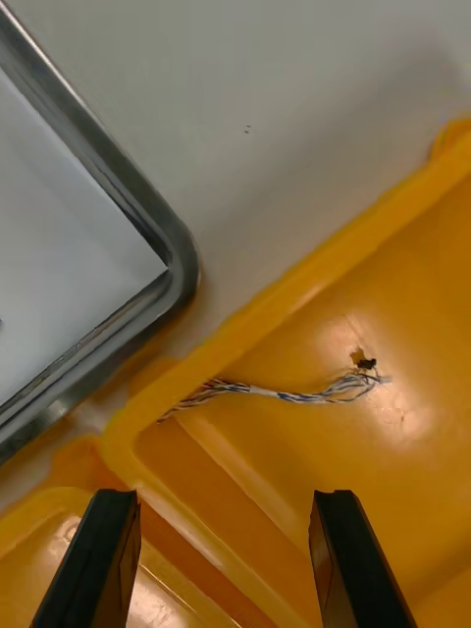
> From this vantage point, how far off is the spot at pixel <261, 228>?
Measured from the camera, the spot at pixel <261, 228> is 242 mm away.
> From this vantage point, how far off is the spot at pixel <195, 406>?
Measured from the camera, the spot at pixel <195, 406> is 263 mm away.
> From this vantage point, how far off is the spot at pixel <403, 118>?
Measured from the camera, the spot at pixel <403, 118> is 237 mm away.
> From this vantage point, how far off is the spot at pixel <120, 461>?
Measured from the camera, the spot at pixel <120, 461> is 194 mm away.
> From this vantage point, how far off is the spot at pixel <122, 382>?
Measured from the camera, the spot at pixel <122, 382> is 256 mm away.
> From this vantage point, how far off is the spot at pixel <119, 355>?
Measured from the camera, the spot at pixel <119, 355> is 221 mm away.
